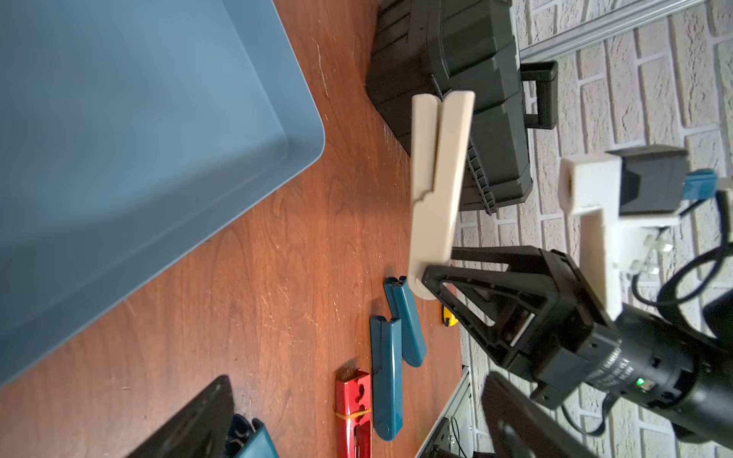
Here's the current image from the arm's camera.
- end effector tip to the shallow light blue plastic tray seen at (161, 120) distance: 19 cm
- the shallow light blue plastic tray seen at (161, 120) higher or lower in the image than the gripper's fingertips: higher
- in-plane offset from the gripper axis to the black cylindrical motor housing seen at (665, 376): right: 18 cm; down: 5 cm
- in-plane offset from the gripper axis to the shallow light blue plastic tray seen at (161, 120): left: 13 cm; up: 8 cm
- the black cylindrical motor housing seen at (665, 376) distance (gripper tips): 19 cm
